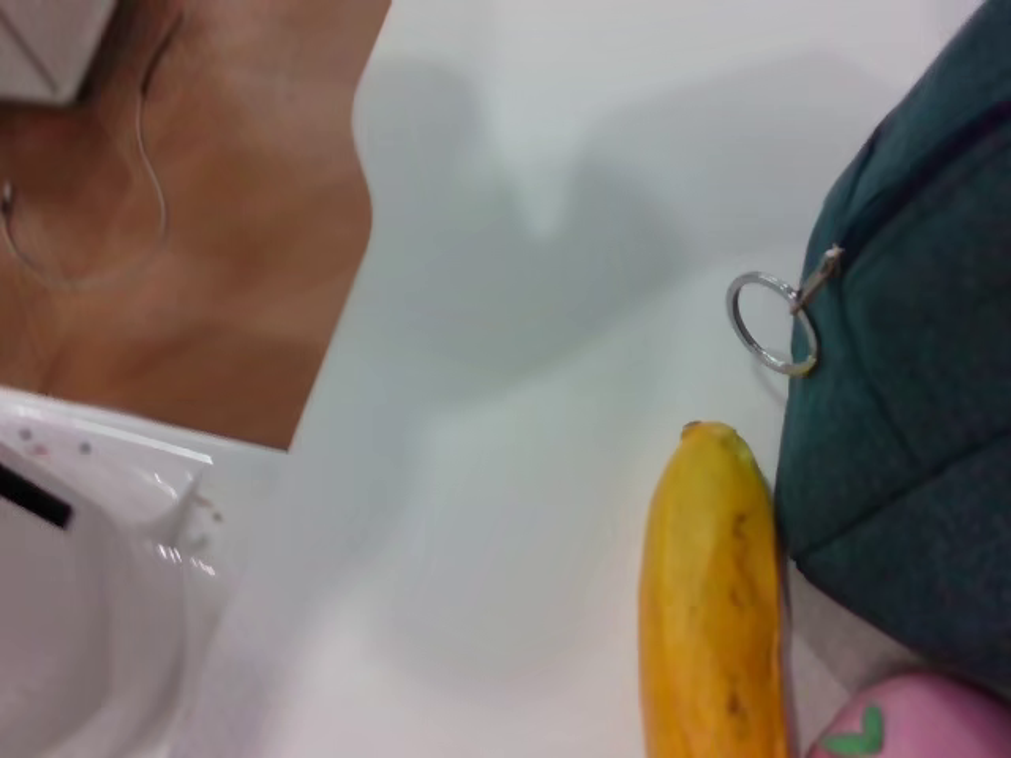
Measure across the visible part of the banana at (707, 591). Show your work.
Physical size: about 3.9 cm
Edges: (639, 595), (781, 587)
Size in pixels = sqrt((781 - 639)^2 + (595 - 587)^2) = 142 px
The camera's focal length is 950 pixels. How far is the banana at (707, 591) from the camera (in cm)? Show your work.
Distance = focal length * physical size / size in pixels = 950 * 3.9 / 142 = 26.1 cm
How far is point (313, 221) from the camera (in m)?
1.404
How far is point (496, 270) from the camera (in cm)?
33.1
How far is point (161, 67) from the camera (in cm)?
150.7
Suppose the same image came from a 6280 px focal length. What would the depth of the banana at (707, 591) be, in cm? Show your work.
Distance = focal length * physical size / size in pixels = 6280 * 3.9 / 142 = 172.5 cm
